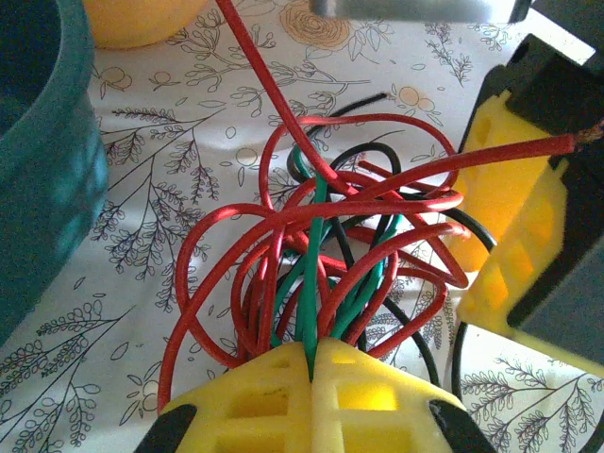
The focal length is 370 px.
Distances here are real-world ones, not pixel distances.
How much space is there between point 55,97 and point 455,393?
0.14m

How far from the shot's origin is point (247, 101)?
0.548 feet

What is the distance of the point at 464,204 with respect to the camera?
0.13 metres

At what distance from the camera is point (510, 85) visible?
0.355 feet

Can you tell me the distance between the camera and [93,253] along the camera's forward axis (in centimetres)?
12.6

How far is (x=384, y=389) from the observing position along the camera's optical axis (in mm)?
70

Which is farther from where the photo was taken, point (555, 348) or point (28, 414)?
point (28, 414)

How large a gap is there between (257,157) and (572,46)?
0.23 meters

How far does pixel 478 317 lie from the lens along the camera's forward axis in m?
0.10

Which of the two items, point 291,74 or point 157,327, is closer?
point 157,327

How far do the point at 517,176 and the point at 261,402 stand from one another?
9.9 cm

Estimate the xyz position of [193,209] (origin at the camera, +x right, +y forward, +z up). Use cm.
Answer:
(-4.2, 14.0, 0.7)

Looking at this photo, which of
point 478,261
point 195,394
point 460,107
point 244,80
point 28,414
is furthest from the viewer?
point 460,107

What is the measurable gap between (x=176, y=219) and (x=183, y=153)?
30 mm

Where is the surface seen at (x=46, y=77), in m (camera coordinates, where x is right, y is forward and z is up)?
(-0.086, 0.121, 0.050)

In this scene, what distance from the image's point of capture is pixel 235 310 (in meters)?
0.12

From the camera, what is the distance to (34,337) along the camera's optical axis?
11.3 cm

